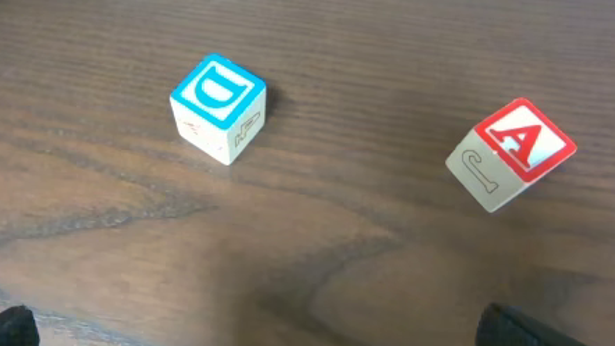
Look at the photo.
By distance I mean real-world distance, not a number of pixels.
<question>Please estimate how far pixel (338, 4) lies from pixel (245, 142).</question>
<answer>10.1 centimeters</answer>
<question>Please report the distance between the lens and pixel (338, 4).</question>
<answer>24.6 centimeters</answer>
<question>I'd like the distance from the camera to pixel (412, 91).</question>
<answer>22.5 centimeters</answer>
<question>What distance is pixel (473, 296) from the camera at?</question>
<answer>18.3 centimeters</answer>
<question>distance from camera to pixel (233, 67)?</question>
<answer>18.3 centimeters</answer>
<question>What distance separates pixel (274, 103) from the camera?</question>
<answer>21.4 centimeters</answer>
